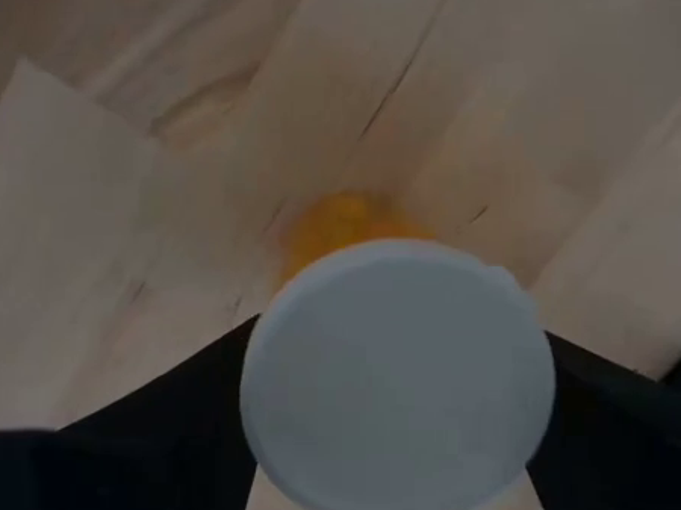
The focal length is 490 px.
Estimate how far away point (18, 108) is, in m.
0.117
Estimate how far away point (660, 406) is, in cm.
6.5
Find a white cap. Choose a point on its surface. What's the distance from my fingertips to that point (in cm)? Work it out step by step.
Where the fingertips would meet: at (390, 338), depth ≈ 11.0 cm
White cap: at (395, 377), depth ≈ 7.0 cm
Forward = object depth − fingertip depth = 7.0 − 11.0 = -4.0 cm
Right of the fingertips ≈ -0.3 cm
Down from the fingertips ≈ -0.1 cm
Straight-line distance = √(forward² + right² + down²) = √((-4.0)² + (-0.3)² + (-0.1)²) = 4.0 cm
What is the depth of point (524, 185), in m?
0.132
